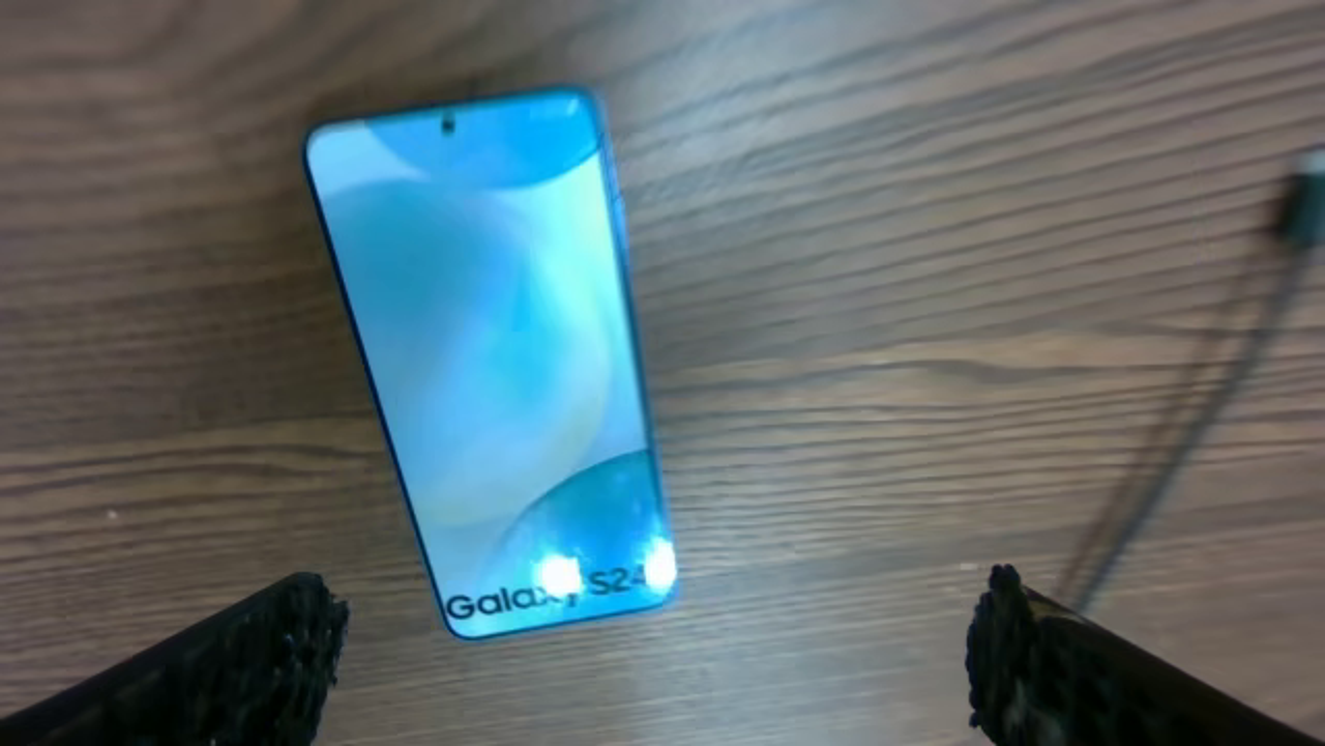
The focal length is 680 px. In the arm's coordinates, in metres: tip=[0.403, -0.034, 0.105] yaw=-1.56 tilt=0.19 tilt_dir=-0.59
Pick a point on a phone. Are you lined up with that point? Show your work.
Phone: pixel (462, 187)
Going straight down, the gripper lands at: (622, 390)
Offset right in the picture ≈ -0.039 m
Offset up in the picture ≈ 0.055 m
Picture right, in the arm's axes = (cos(yaw), sin(yaw)) = (cos(-1.56), sin(-1.56)) = (0.011, -1.000)
Picture up, in the arm's axes = (-sin(yaw), cos(yaw)) = (1.000, 0.011)
Move = offset right × picture right + offset up × picture up = -0.039 × (0.011, -1.000) + 0.055 × (1.000, 0.011) = (0.055, 0.040) m
Target = tip + move = (0.403, -0.034) + (0.055, 0.040) = (0.458, 0.006) m
Length of the move = √(0.055² + 0.040²) = 0.068 m
Lined up (within 0.02 m)? 0.068 ≥ 0.02, so no
